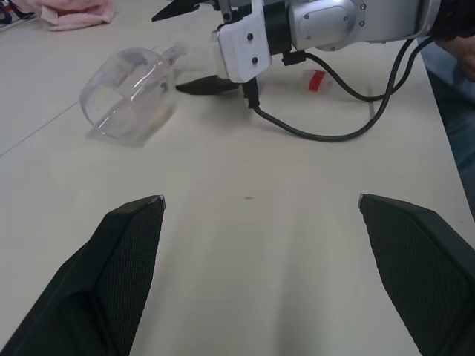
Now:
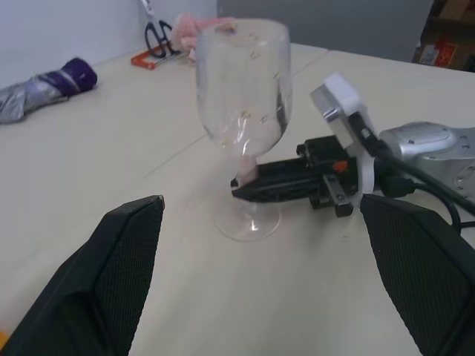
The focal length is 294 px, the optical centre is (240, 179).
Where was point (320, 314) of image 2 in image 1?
[231, 296]
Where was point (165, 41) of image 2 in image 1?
[6, 0]
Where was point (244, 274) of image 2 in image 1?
hidden
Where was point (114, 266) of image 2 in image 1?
on the gripper
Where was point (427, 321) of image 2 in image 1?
on the gripper
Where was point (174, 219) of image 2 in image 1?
[26, 221]
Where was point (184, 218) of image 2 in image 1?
[41, 217]
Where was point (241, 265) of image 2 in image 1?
hidden
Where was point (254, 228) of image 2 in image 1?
hidden
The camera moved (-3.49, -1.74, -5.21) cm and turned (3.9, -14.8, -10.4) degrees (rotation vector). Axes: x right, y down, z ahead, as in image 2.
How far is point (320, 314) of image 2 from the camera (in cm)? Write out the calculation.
Same point in image 1: (231, 296)
Lens distortion: small
Corrected for the turn = (231, 296) rotated by (-3.9, 14.8, 10.4) degrees = (284, 325)
Parallax in x = 284 - 320 = -36 px
Pixels from centre = 284 - 240 = 44 px
Depth = (focal length · move right - pixels from centre · move ahead) / parallax = (294 · (-3.49) - 44 · (-5.21)) / (-36) = (-1026.06 - (-229.24)) / (-36) = -796.82 / (-36) = 22.1 cm
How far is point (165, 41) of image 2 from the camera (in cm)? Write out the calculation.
Same point in image 1: (6, 0)
Lens distortion: too large to triangulate
Depth by eye ≈ 65.4 cm
